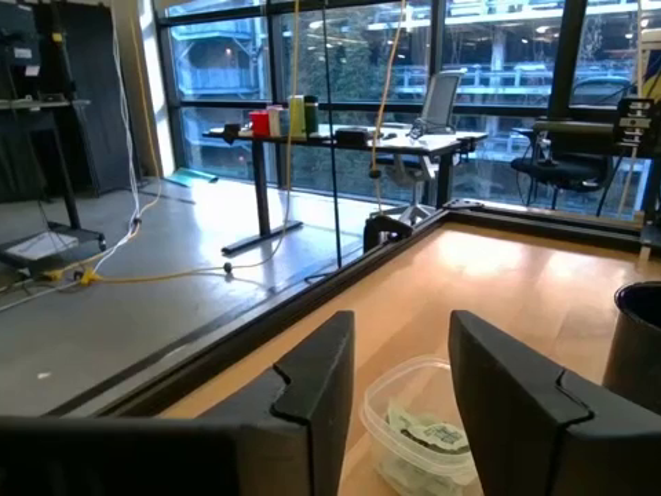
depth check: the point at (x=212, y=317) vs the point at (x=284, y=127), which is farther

The point at (x=284, y=127).

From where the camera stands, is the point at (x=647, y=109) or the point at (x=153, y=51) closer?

The point at (x=647, y=109).

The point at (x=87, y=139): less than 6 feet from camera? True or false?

False.

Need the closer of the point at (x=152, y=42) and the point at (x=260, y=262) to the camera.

The point at (x=260, y=262).

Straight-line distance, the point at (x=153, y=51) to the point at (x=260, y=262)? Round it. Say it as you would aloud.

Nine feet.

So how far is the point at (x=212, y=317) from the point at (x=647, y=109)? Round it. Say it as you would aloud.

Six feet.

